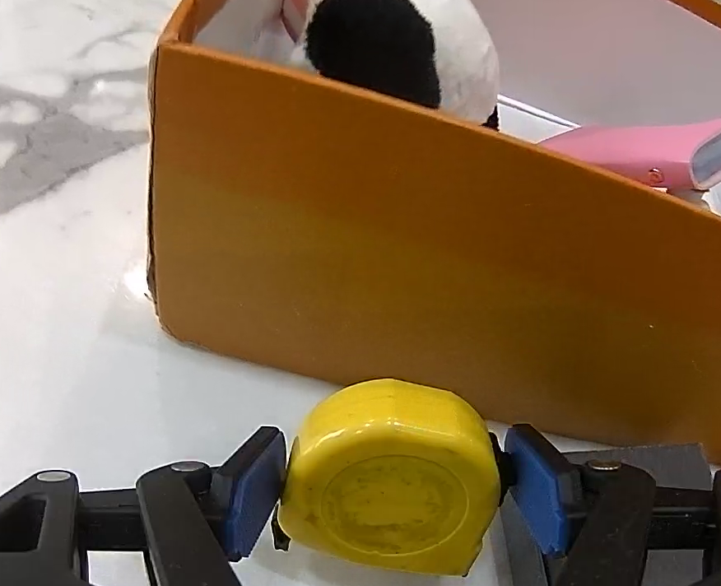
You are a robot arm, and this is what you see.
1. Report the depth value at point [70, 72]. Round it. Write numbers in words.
Eleven inches
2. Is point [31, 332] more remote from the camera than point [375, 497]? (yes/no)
Yes
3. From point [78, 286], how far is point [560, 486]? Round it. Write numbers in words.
Seven inches
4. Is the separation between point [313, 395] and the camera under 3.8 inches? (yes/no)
No
